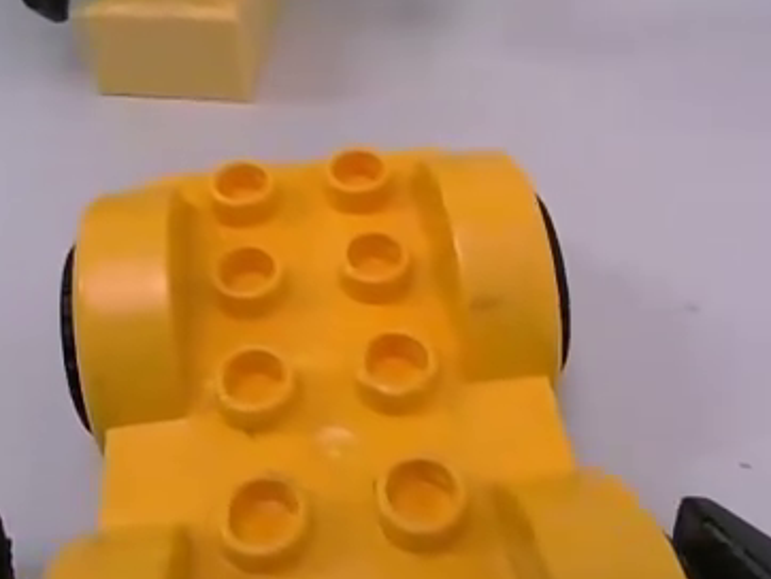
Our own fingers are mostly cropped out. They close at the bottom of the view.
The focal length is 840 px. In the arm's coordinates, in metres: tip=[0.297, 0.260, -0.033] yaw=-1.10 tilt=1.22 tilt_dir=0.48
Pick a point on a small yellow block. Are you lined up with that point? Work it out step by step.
Small yellow block: pixel (177, 13)
Where the gripper would land if lowered straight down: (341, 552)
Gap right in the image ≈ -0.028 m
Gap up in the image ≈ 0.097 m
Image right, in the arm's axes = (cos(yaw), sin(yaw)) = (cos(-1.10), sin(-1.10)) = (0.454, -0.891)
Image up, in the arm's axes = (-sin(yaw), cos(yaw)) = (0.891, 0.454)
Move = gap right × image right + gap up × image up = -0.028 × (0.454, -0.891) + 0.097 × (0.891, 0.454) = (0.074, 0.069) m
Target = tip + move = (0.297, 0.260) + (0.074, 0.069) = (0.371, 0.329) m
Length of the move = √(0.074² + 0.069²) = 0.101 m
Lined up (within 0.02 m)? 0.101 ≥ 0.02, so no
